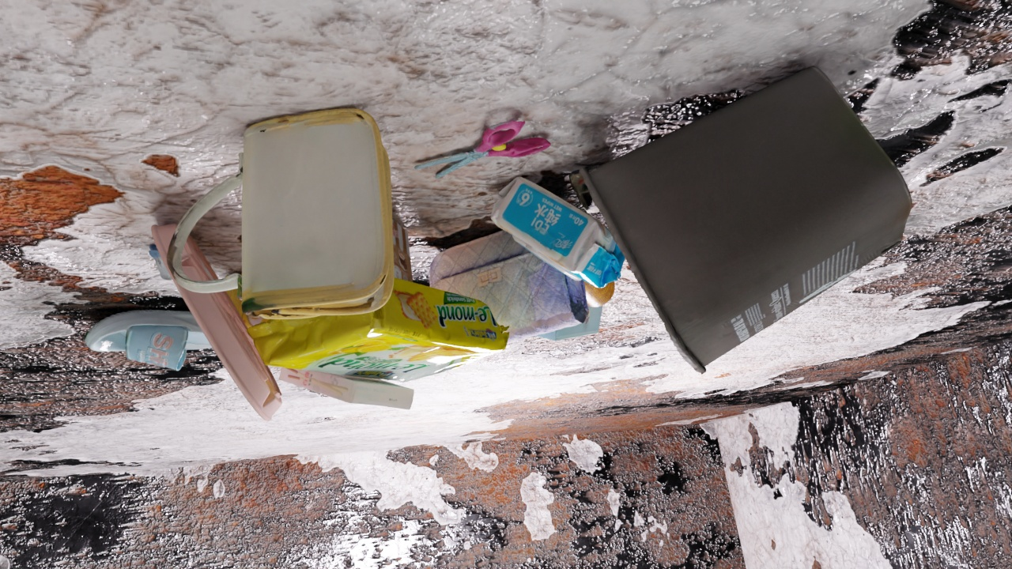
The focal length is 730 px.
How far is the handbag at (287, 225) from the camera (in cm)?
59.2
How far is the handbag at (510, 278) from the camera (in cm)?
88.0
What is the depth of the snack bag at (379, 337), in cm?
76.1
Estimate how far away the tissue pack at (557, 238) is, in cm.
75.8
